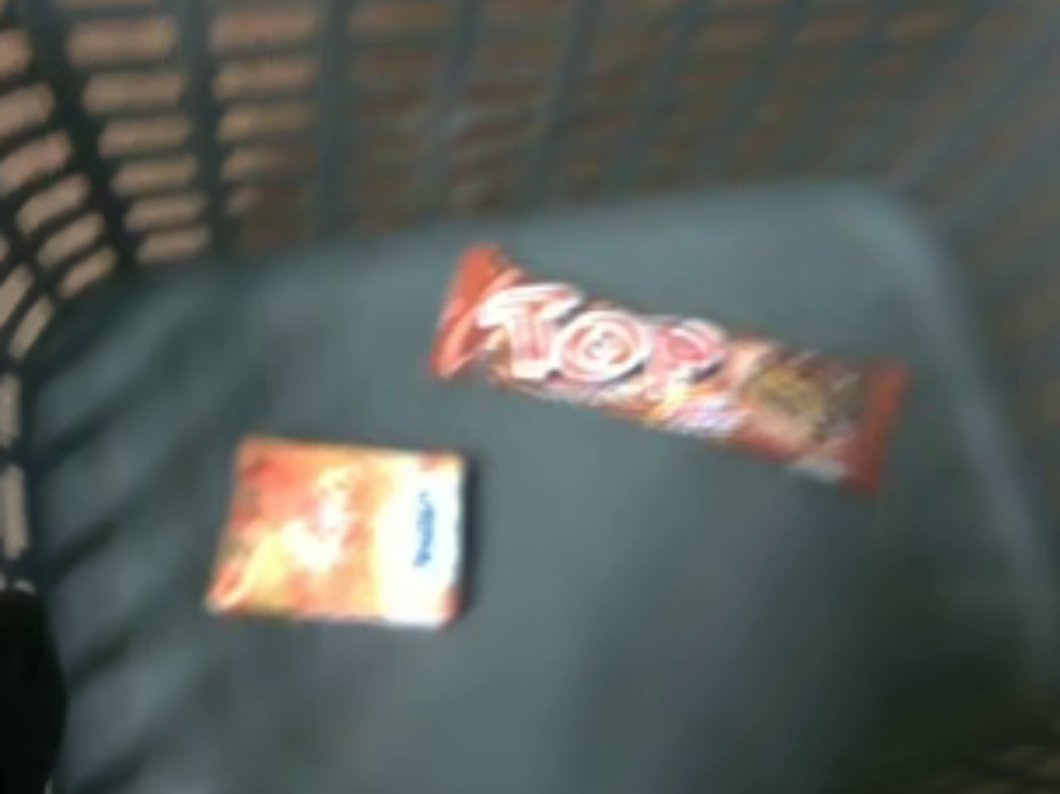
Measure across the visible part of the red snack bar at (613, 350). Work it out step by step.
Real size ≈ 17.9 cm
Edge pixels: (444, 305), (890, 425)
Size in the image = √((890 − 444)² + (425 − 305)²) = 462 px
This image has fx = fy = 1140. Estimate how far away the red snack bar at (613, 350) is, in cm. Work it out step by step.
Depth = focal length × real size ÷ size in the image = 1140 × 17.9 ÷ 462 = 44.2 cm
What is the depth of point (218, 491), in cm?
38.3
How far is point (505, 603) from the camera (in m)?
0.390
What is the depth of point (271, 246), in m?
0.403
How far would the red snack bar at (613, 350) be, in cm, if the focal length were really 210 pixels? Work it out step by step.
Depth = focal length × real size ÷ size in the image = 210 × 17.9 ÷ 462 = 8.1 cm
